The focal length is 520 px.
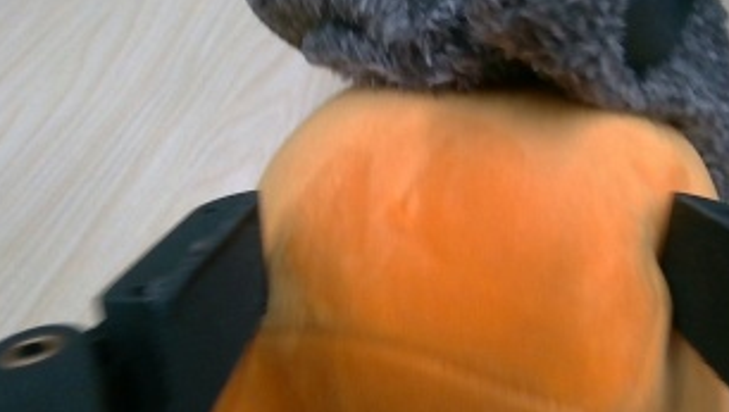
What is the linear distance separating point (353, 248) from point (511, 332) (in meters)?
0.029

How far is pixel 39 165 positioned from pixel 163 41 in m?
0.096

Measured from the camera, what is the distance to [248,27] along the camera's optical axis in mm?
302

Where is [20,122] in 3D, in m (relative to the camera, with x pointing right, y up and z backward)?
(-0.176, 0.043, -0.283)

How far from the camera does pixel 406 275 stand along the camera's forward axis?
0.274ft

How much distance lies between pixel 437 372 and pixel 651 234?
0.044 m

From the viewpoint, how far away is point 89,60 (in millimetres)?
305

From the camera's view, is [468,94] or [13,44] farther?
[13,44]

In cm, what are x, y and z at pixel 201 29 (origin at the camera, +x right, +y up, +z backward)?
(-9.4, 10.3, -30.7)

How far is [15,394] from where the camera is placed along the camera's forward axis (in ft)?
0.183

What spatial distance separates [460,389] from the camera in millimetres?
80

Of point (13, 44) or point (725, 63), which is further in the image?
point (13, 44)

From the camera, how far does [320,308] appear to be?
3.49 inches

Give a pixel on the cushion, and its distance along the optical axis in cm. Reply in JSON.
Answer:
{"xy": [460, 246], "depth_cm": 8.3}

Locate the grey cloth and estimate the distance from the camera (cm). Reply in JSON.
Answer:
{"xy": [484, 8], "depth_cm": 8.8}

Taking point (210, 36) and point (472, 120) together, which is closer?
point (472, 120)

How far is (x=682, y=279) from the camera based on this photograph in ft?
0.276

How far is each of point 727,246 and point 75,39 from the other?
0.351m

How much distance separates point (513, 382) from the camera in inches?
3.07
